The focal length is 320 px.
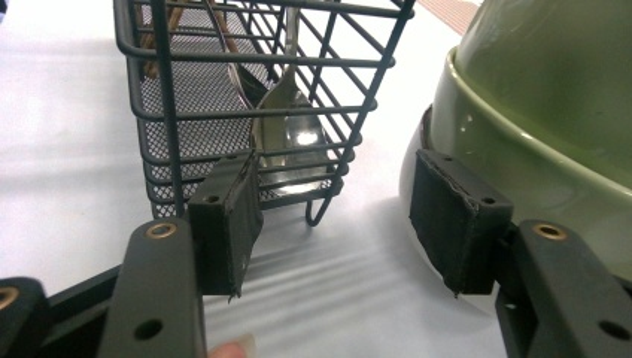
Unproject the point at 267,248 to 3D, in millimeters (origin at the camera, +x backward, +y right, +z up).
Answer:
(-155, -23, -33)

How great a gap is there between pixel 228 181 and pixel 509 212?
6.9 cm

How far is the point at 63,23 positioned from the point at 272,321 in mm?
266

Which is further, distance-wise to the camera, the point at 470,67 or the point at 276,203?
the point at 276,203

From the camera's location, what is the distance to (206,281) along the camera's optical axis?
0.263 feet

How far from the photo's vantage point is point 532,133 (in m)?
0.093

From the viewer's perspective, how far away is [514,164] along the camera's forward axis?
0.097 metres

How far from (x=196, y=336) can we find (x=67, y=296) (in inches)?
1.37

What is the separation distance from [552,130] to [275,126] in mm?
100

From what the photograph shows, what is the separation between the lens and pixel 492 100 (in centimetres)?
10.3

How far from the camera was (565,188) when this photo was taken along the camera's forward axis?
3.48 inches

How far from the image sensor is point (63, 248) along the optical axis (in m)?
0.134

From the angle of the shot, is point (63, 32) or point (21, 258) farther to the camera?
point (63, 32)

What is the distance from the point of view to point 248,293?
13.9 centimetres

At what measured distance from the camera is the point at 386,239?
175 millimetres

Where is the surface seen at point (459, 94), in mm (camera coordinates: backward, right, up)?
(-111, 50, 29)

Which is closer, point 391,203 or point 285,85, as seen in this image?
point 285,85

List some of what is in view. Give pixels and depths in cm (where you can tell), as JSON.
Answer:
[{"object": "basket", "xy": [246, 96]}, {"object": "steel spoon", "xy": [291, 140]}, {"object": "bowl", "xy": [550, 112], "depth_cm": 8.9}]
